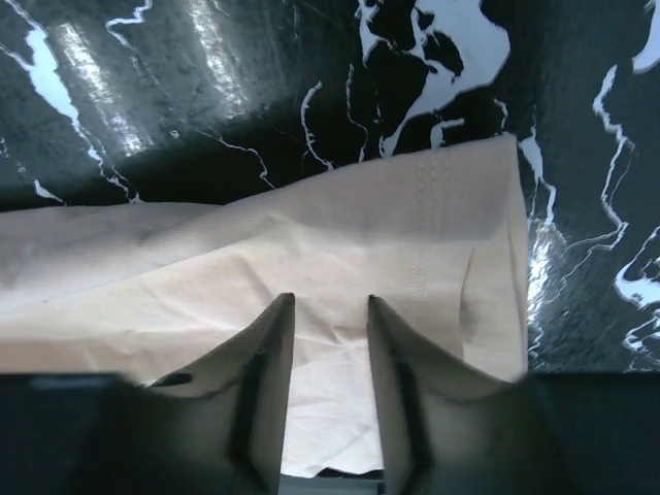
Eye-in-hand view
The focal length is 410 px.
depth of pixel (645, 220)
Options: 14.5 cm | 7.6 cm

14.5 cm

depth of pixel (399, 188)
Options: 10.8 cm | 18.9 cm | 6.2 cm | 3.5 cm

10.8 cm

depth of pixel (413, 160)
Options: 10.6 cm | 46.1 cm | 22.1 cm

10.6 cm

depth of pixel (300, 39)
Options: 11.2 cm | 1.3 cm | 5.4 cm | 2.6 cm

11.2 cm

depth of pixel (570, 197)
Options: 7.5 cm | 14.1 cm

14.1 cm

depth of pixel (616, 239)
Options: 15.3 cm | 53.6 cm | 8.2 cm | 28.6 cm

15.3 cm

